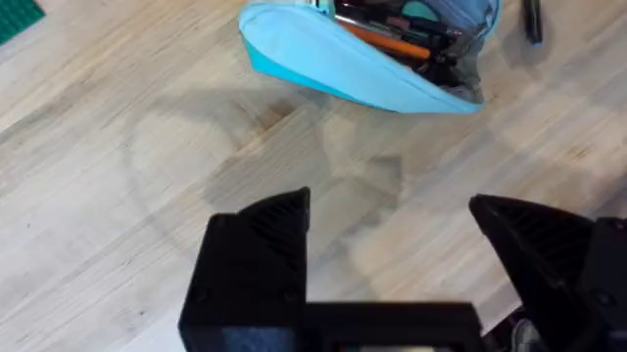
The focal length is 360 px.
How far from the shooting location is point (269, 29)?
30.1 cm

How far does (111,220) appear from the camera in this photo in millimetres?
348

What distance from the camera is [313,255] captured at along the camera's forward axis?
38.9 cm

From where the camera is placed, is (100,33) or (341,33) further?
(100,33)

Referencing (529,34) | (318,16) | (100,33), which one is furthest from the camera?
(529,34)

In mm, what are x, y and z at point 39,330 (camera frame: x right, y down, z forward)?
(-263, 146, 347)

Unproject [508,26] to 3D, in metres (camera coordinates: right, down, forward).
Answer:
(0.223, -0.173, 0.403)

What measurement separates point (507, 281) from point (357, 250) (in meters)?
0.199

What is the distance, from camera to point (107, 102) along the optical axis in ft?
1.106

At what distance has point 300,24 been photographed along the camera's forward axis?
28.1cm

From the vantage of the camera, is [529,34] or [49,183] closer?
[49,183]

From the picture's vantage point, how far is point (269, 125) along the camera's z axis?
36.6 cm

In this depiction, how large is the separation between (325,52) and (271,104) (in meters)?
0.088

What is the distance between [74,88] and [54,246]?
0.152m

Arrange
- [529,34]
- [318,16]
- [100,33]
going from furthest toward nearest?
[529,34]
[100,33]
[318,16]

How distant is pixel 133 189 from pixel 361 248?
0.245 m

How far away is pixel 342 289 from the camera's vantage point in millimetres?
400

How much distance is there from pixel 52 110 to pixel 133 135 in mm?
72

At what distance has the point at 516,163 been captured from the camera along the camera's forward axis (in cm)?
42.3

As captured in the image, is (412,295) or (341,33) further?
(412,295)

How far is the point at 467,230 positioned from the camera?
0.420 meters

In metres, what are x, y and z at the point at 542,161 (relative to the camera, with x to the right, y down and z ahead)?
(0.277, -0.022, 0.429)

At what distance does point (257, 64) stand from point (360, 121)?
0.401 ft
